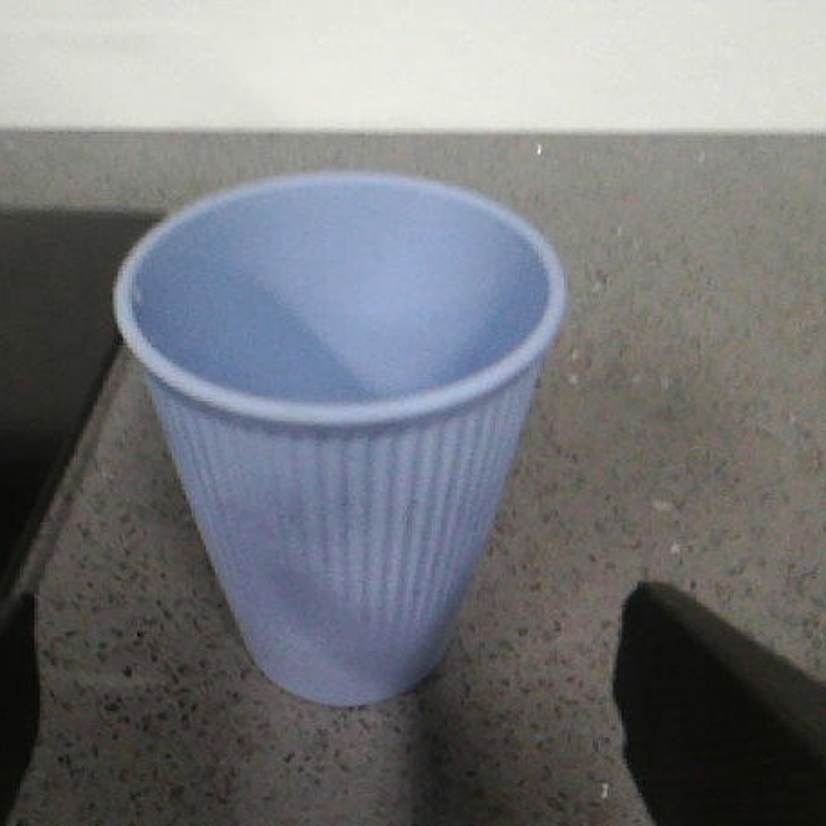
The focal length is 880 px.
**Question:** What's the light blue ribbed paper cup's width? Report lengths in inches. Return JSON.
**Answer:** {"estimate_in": 2.9}

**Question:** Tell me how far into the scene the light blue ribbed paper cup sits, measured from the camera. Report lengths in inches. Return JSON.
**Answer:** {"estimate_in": 8.5}

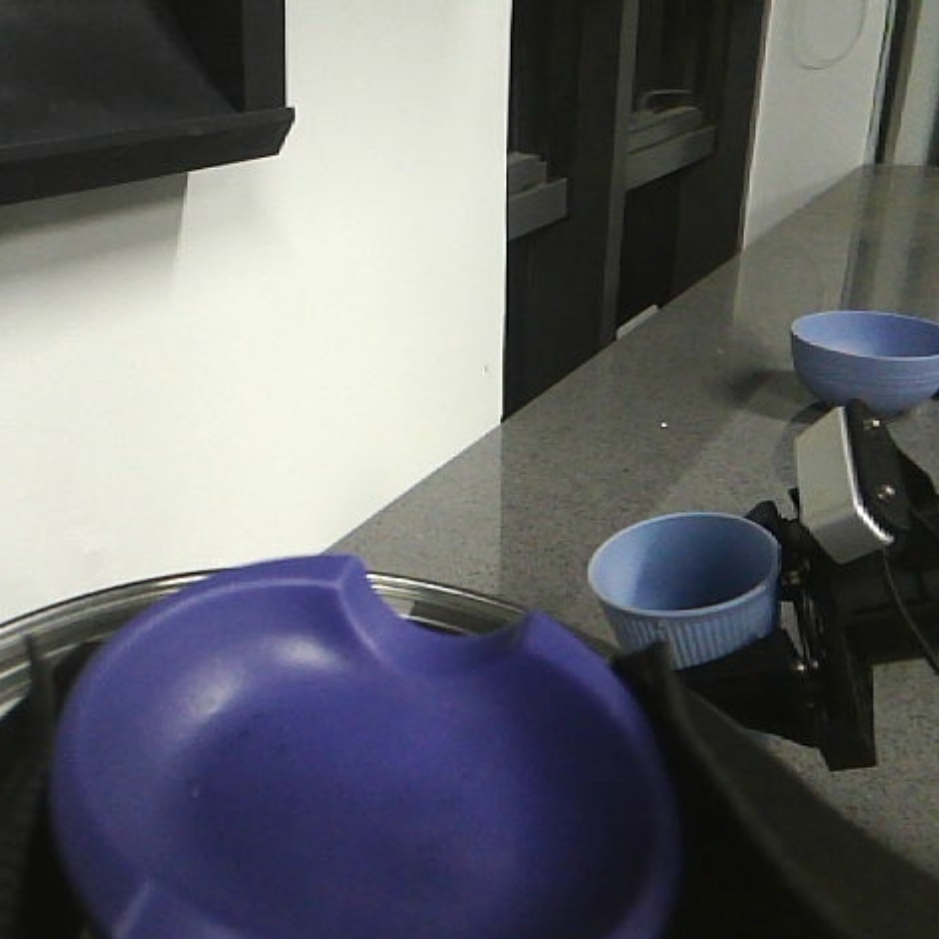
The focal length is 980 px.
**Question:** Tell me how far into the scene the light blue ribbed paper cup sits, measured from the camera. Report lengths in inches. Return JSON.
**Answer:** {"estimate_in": 19.2}

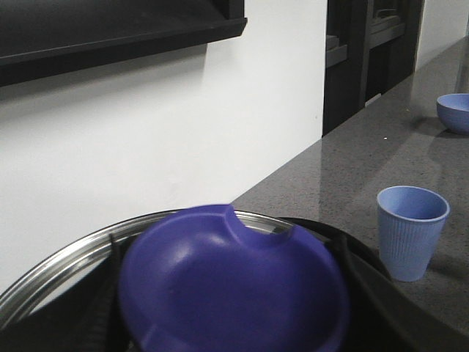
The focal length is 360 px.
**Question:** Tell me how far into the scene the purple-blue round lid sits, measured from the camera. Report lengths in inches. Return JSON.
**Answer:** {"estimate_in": 3.5}

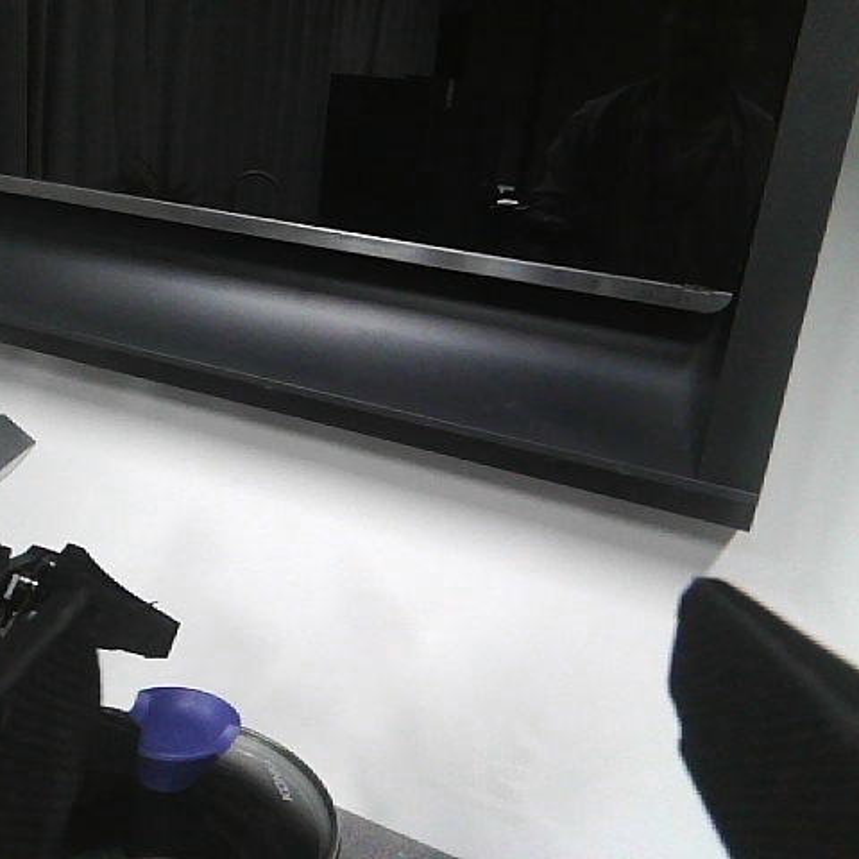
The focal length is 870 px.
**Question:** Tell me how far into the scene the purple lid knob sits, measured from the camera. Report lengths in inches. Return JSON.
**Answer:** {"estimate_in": 16.8}

